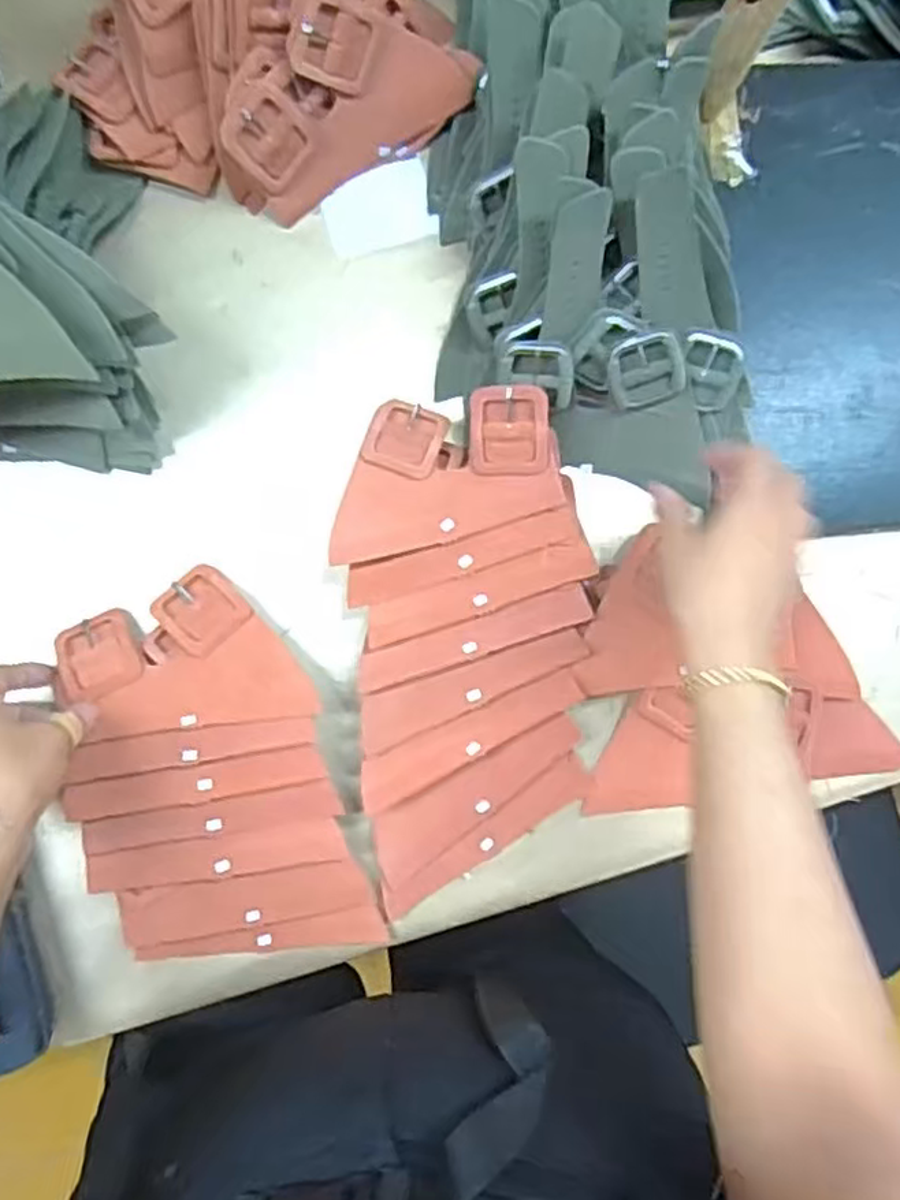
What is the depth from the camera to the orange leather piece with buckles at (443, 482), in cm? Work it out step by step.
Edges: (334, 521), (562, 479)
Physical size across the view ≈ 14.2 cm
Size in pixels = √((562 − 334)² + (521 − 479)²) = 232 px
Focal length ≈ 860 px
Depth = focal length × physical size ÷ size in pixels = 860 × 14.2 ÷ 232 = 52.6 cm
